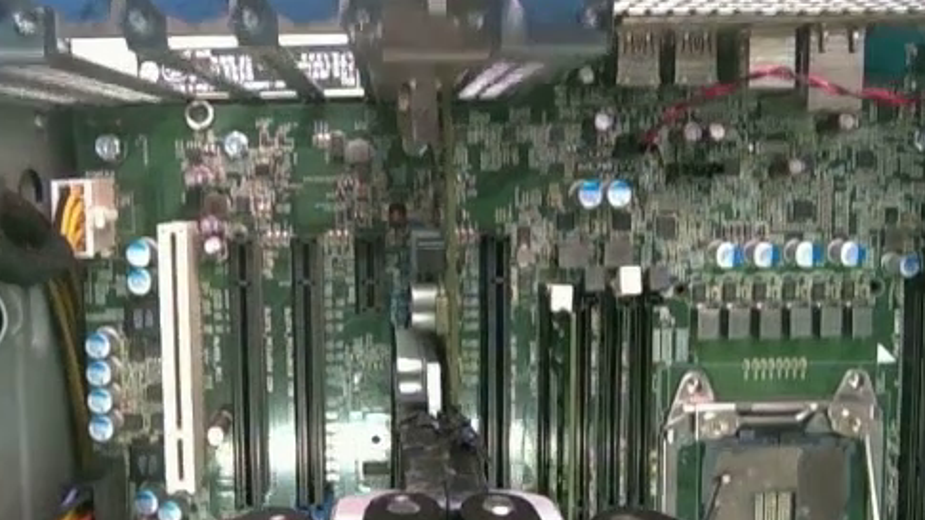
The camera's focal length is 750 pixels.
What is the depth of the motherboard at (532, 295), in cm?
25.1
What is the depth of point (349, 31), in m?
0.137
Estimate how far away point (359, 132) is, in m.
0.245
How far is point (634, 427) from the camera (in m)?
0.250
